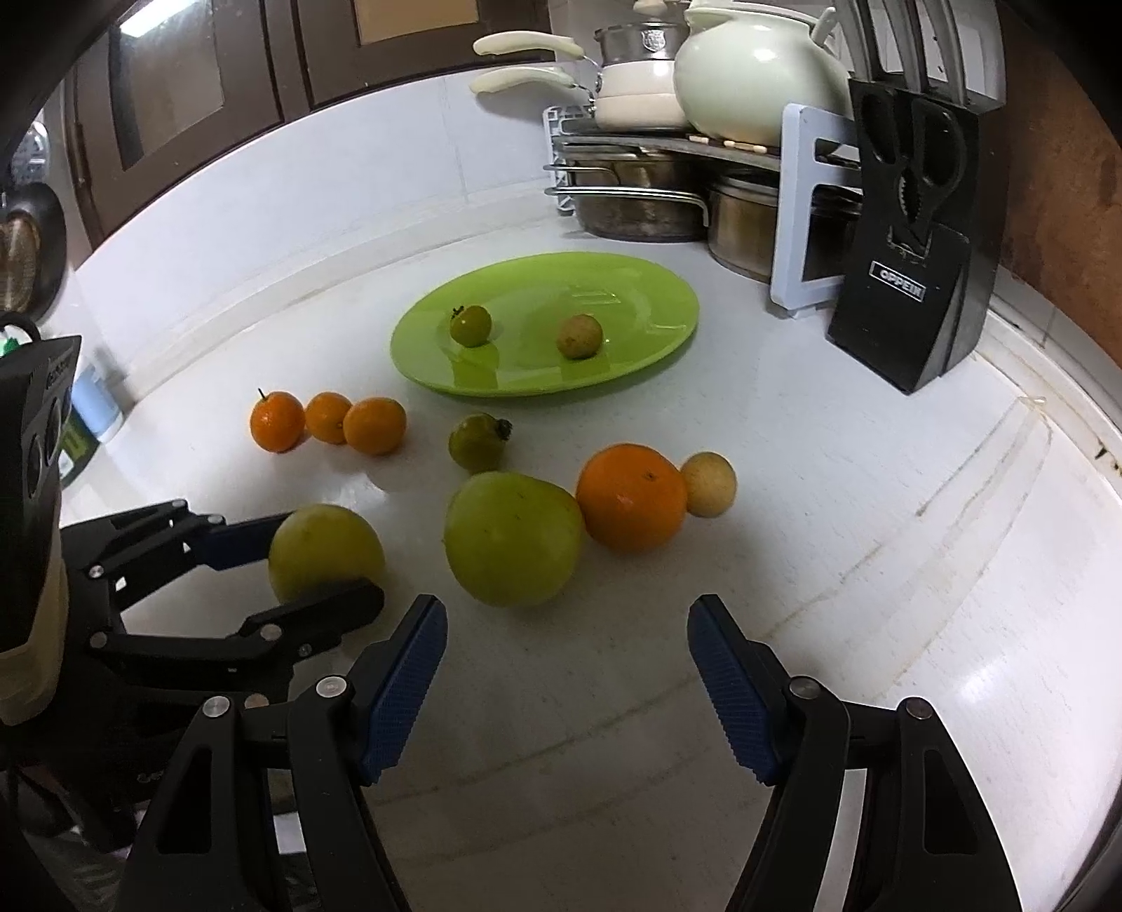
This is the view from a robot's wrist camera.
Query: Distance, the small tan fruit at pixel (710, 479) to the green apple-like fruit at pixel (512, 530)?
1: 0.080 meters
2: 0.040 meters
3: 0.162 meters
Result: 1
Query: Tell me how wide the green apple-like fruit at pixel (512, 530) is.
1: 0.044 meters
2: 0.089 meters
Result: 1
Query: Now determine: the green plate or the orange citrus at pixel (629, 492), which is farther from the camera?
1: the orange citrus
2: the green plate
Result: 2
